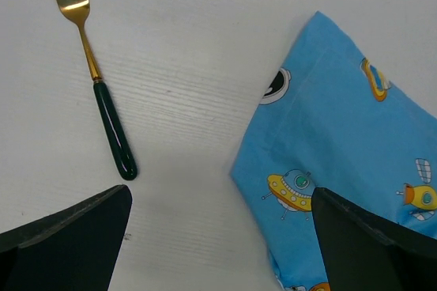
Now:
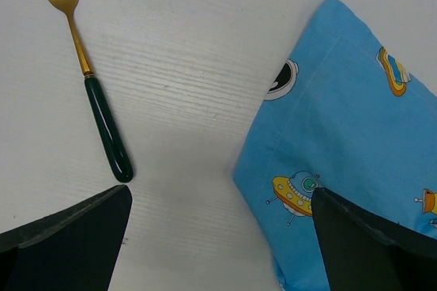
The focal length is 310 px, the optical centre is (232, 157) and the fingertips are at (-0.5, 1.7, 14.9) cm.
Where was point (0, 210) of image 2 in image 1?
[9, 208]
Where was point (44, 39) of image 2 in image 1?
[56, 47]
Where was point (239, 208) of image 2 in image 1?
[236, 204]
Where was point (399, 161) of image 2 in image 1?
[382, 159]
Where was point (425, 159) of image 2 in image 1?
[405, 157]
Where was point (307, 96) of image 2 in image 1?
[299, 100]
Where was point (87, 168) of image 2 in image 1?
[93, 167]
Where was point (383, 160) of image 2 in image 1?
[368, 158]
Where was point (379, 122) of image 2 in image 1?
[364, 124]
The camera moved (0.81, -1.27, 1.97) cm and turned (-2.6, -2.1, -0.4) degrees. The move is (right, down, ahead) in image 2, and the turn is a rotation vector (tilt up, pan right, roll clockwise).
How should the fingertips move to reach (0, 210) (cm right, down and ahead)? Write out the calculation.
Match in image 1: (9, 208)
Lens distortion: small
Corrected for the turn = (9, 208) rotated by (2.6, 2.1, 0.4) degrees = (27, 191)
Parallax in x = 27 - 0 = 27 px
Pixels from centre = 27 - 232 = -205 px
Depth = (focal length * move right - pixels from centre * move ahead) / parallax = (310 * 0.81 - (-205) * 1.97) / 27 = (251.1 - (-403.85)) / 27 = 654.95 / 27 = 24.3 cm
Right of the camera ~ -18.5 cm
Down from the camera ~ 4.2 cm
Offset = (right, down, depth) - fingertips = (-18.5, 4.2, 24.3) - (-0.5, 1.7, 14.9) = (-18.0, 2.5, 9.4) cm
Is that point where the fingertips would close? no
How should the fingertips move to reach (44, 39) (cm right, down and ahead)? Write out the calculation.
Match in image 1: (56, 47)
Lens distortion: small
Corrected for the turn = (56, 47) rotated by (2.6, 2.1, 0.4) degrees = (69, 32)
Parallax in x = 69 - 44 = 25 px
Pixels from centre = 69 - 232 = -163 px
Depth = (focal length * move right - pixels from centre * move ahead) / parallax = (310 * 0.81 - (-163) * 1.97) / 25 = (251.1 - (-321.11)) / 25 = 572.21 / 25 = 22.9 cm
Right of the camera ~ -14.1 cm
Down from the camera ~ -8.8 cm
Offset = (right, down, depth) - fingertips = (-14.1, -8.8, 22.9) - (-0.5, 1.7, 14.9) = (-13.6, -10.5, 8.0) cm
Is that point where the fingertips would close? no
